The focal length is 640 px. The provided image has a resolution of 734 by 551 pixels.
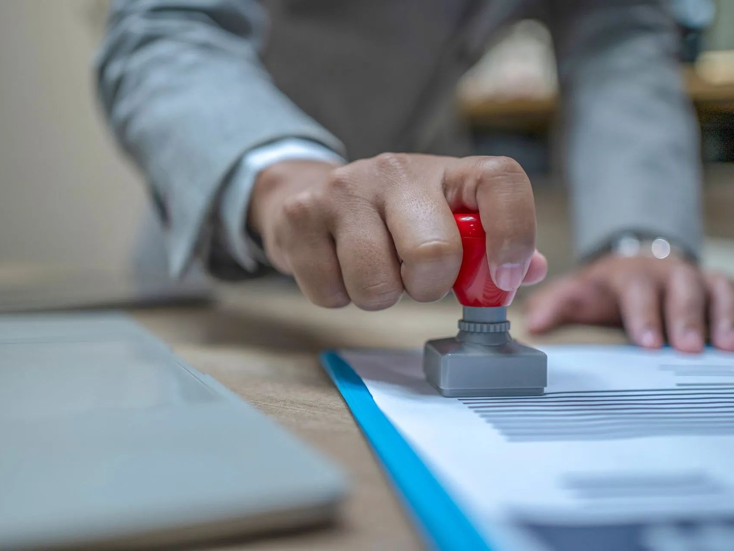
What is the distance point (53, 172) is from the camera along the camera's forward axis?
1.92 metres

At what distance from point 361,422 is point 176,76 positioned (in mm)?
424

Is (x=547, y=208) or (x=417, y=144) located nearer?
(x=417, y=144)

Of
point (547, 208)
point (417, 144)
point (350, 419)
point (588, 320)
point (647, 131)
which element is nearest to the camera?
point (350, 419)

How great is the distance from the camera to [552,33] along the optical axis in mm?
1000

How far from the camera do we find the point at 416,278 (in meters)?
0.34

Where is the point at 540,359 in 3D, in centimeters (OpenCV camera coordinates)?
(9, 5, 34)

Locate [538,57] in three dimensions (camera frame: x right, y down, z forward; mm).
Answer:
(435, -551, 1598)

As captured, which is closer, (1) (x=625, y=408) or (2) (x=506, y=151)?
(1) (x=625, y=408)

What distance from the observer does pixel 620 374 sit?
40cm

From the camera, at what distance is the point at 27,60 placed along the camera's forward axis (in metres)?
1.84

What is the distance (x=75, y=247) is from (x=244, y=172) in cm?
167

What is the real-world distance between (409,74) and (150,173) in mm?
465

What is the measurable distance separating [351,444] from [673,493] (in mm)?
121

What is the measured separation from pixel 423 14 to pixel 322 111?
7.6 inches

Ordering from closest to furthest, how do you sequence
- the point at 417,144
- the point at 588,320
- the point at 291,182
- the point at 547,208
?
1. the point at 291,182
2. the point at 588,320
3. the point at 417,144
4. the point at 547,208

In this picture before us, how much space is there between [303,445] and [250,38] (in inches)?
22.6

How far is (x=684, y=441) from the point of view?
259mm

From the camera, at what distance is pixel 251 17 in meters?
0.68

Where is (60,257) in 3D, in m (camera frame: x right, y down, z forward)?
(-0.92, -0.05, 1.94)

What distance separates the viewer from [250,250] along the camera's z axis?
1.84 feet

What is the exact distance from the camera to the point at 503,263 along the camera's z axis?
1.07ft

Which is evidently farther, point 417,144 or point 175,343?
point 417,144
